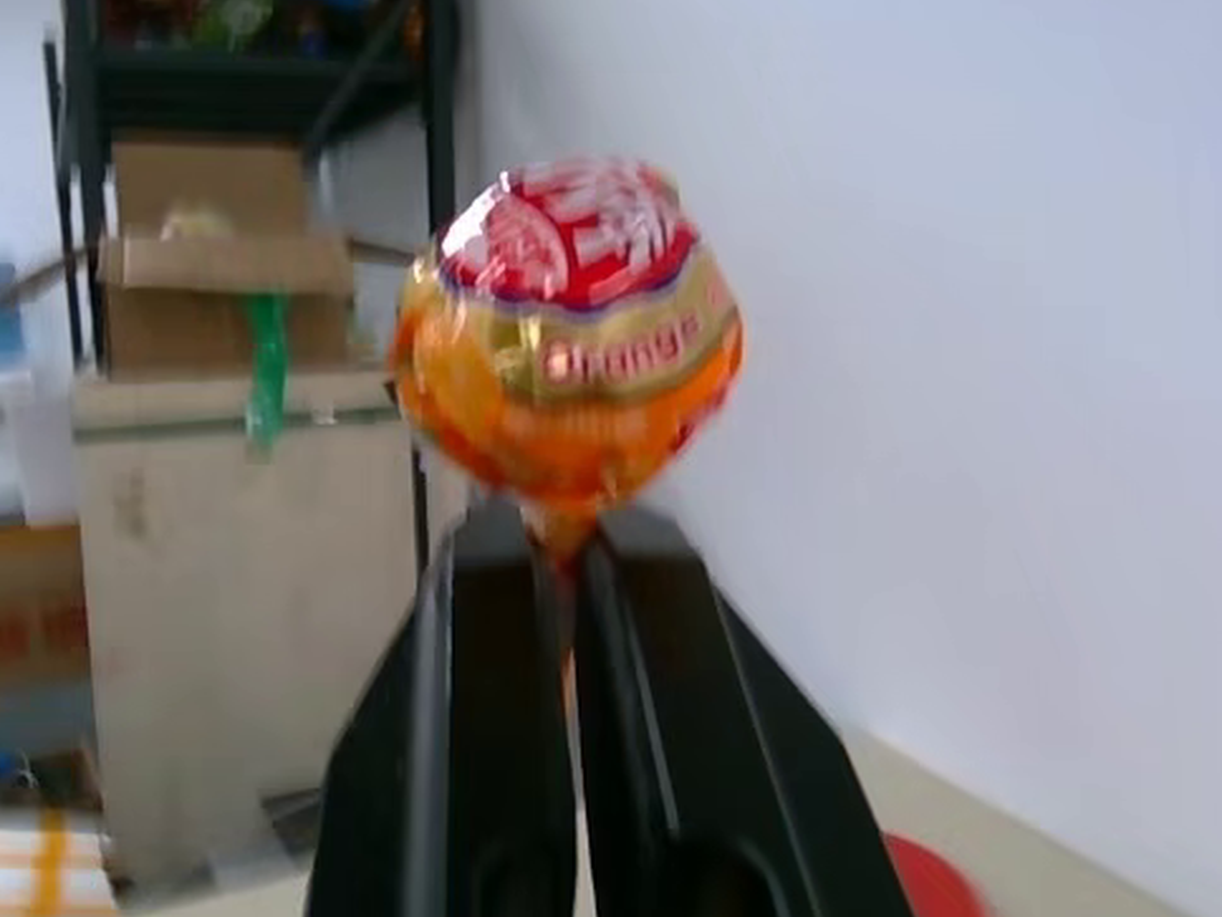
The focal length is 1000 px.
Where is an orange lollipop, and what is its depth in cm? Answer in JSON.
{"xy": [569, 339], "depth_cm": 8.3}
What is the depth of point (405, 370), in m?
0.093
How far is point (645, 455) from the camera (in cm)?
8.6
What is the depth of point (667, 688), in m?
0.068
